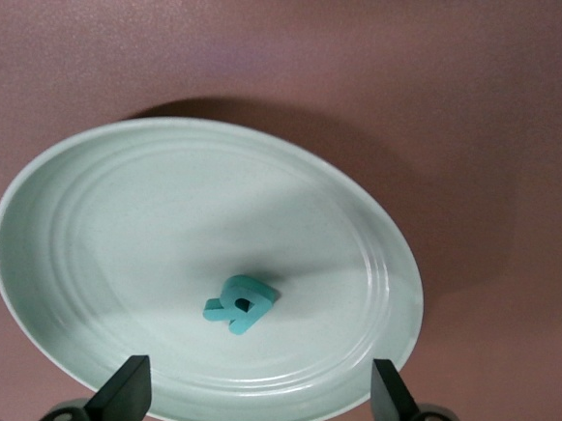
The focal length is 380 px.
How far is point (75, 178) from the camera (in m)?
0.158
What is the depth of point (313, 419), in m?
0.220
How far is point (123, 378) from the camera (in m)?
0.129
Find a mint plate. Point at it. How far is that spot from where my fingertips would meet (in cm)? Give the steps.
Where the fingertips would meet: pixel (261, 377), depth ≈ 16.4 cm
Mint plate: pixel (89, 223), depth ≈ 17.7 cm
Forward = object depth - fingertip depth = 17.7 - 16.4 = 1.3 cm
Right of the fingertips ≈ -8.3 cm
Down from the fingertips ≈ -6.8 cm
Distance = √(forward² + right² + down²) = √(1.3² + (-8.3)² + (-6.8)²) = 10.8 cm
